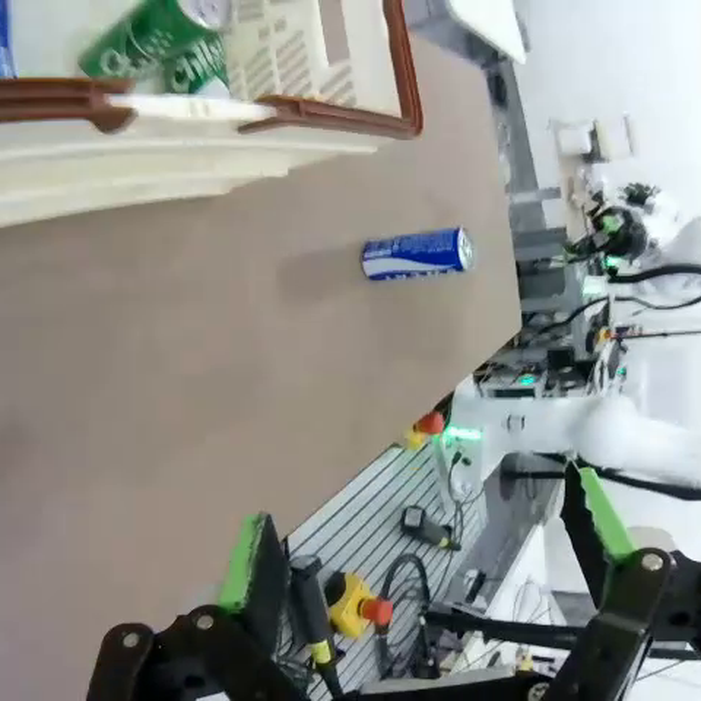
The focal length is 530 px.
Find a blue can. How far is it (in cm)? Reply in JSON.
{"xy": [440, 251], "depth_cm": 58.7}
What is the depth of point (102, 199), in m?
0.314
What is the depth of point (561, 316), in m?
2.692
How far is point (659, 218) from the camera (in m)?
2.386
